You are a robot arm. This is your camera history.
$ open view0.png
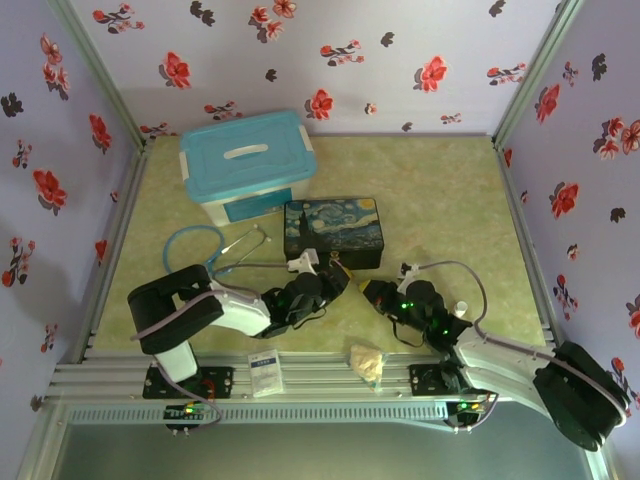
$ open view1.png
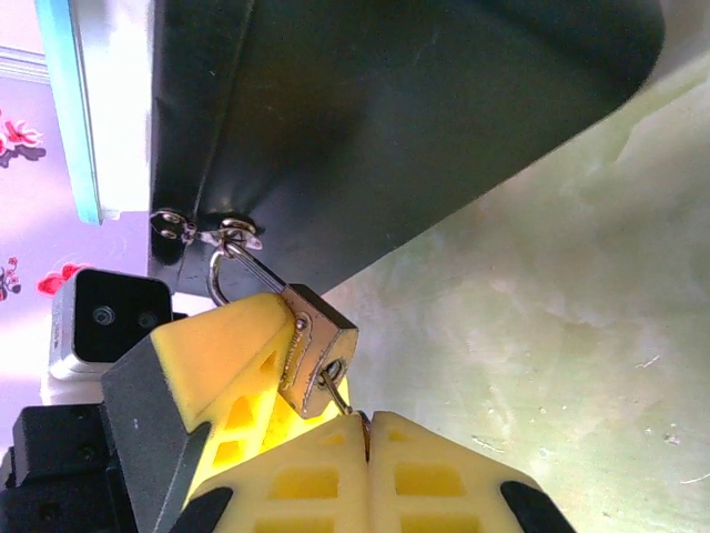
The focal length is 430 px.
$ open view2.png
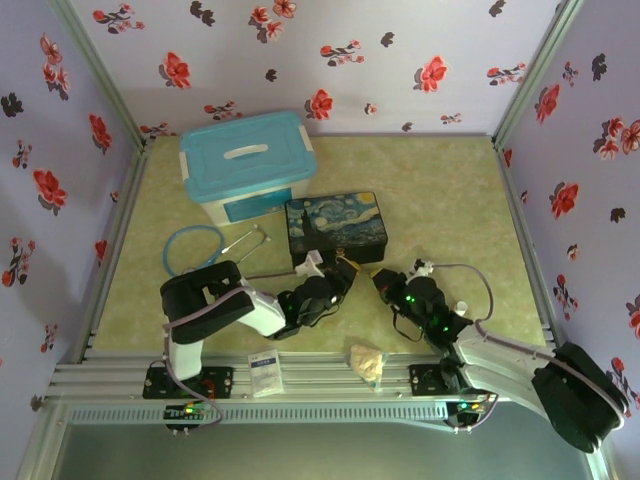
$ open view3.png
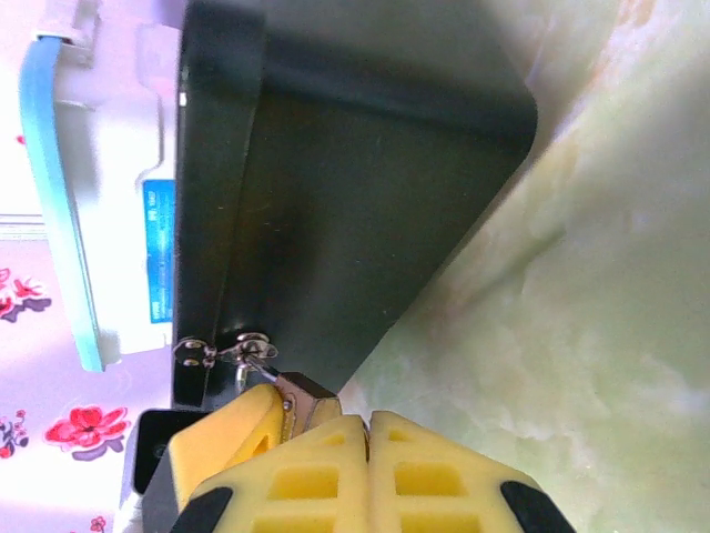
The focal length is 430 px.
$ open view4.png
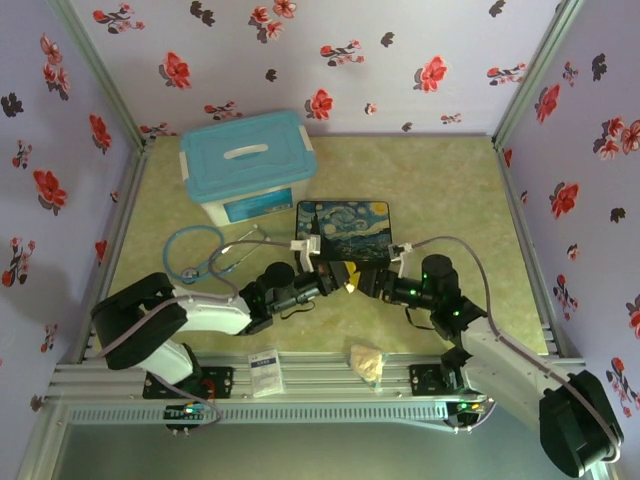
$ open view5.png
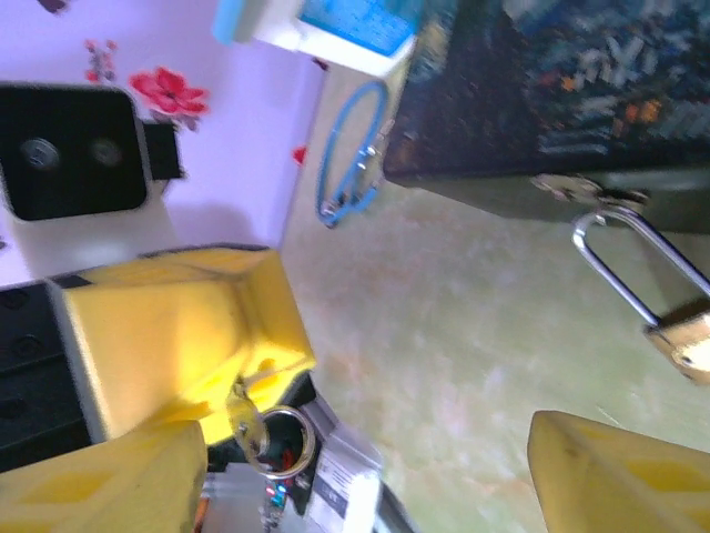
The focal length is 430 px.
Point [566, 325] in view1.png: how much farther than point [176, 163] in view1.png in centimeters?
2.1 cm

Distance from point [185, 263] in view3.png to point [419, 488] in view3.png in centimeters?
9.1 cm

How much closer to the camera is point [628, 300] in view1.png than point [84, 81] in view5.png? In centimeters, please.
52.5 cm

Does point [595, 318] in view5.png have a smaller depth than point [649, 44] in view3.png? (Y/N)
N

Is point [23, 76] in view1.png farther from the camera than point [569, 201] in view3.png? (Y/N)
Y

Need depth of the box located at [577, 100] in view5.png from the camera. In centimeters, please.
12.5 cm

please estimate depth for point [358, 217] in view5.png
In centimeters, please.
46.4 cm

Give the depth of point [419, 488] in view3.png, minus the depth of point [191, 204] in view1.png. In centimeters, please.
-6.4 cm

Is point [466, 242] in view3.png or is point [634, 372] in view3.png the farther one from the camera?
point [466, 242] in view3.png

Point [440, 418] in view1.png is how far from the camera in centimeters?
19.2 cm

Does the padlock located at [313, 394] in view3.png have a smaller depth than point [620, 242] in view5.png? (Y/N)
Y

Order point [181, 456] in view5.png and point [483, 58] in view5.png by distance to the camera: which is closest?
point [181, 456] in view5.png

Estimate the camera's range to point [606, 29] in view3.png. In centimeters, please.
11.5 cm

